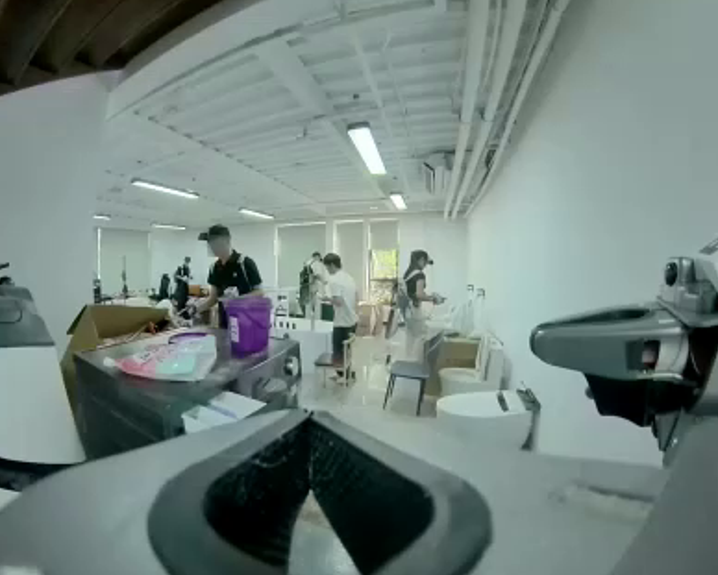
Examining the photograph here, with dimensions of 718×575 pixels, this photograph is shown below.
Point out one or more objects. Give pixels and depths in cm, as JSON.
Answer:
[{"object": "drawer", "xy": [215, 409], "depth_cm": 55.2}]

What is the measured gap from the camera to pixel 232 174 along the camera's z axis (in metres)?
3.530

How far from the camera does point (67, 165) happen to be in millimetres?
959

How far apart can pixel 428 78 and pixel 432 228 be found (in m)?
3.008

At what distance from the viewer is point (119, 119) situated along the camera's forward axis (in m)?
1.659

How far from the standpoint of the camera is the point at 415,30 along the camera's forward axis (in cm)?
128.5

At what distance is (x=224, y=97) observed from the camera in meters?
1.812

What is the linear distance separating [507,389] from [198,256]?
4.643 metres

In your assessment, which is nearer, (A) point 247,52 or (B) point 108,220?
(A) point 247,52

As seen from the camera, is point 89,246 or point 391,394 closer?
point 89,246

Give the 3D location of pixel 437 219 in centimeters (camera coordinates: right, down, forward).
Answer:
(133.9, -113.4, 463.5)

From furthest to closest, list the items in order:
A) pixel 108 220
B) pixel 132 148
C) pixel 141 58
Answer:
1. pixel 108 220
2. pixel 132 148
3. pixel 141 58

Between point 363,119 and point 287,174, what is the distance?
190.5cm

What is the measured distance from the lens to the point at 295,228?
478.7 centimetres

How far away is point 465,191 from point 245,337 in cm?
371.5

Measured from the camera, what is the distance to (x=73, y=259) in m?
1.086

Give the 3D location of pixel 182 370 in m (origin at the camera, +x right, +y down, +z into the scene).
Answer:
(-0.386, 0.194, 0.532)

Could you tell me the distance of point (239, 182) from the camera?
3837 millimetres
